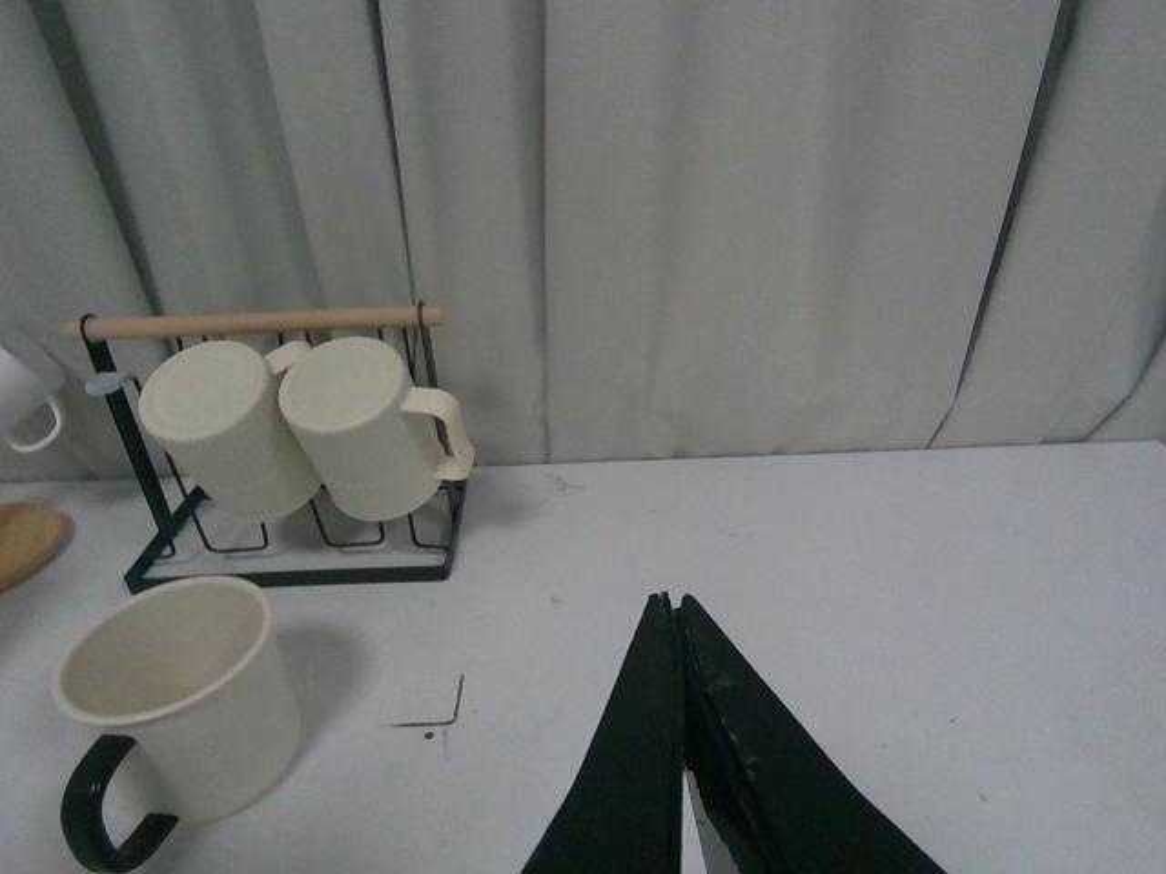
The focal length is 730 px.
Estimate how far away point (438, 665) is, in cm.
44.5
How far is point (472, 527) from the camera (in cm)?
56.8
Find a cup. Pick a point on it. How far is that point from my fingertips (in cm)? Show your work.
Where the fingertips would meet: pixel (641, 608), depth ≈ 10.0 cm
Cup: pixel (179, 678), depth ≈ 39.4 cm
Ahead = object depth - fingertip depth = 39.4 - 10.0 = 29.4 cm
Right of the fingertips ≈ -22.9 cm
Down from the fingertips ≈ 10.5 cm
Straight-line distance = √(ahead² + right² + down²) = √(29.4² + (-22.9)² + 10.5²) = 38.7 cm
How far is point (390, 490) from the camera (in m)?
0.462
